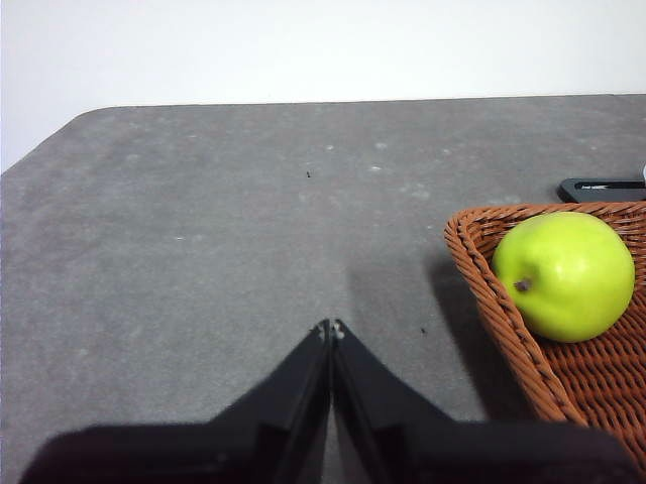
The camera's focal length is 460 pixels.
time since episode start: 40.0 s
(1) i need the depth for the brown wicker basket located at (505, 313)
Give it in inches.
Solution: Close to 8.9 inches.
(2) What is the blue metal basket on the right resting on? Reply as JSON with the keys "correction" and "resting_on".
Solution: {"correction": "the basket is brown and woven, not blue metal", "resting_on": "grey tabletop"}
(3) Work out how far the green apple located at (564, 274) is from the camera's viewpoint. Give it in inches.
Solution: 9.3 inches.
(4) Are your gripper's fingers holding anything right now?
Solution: No, they're empty.
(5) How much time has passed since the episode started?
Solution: 40.0 s
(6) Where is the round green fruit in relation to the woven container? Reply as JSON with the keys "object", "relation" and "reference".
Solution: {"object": "round green fruit", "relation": "in", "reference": "woven container"}
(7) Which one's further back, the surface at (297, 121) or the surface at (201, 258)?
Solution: That's the surface at (297, 121).
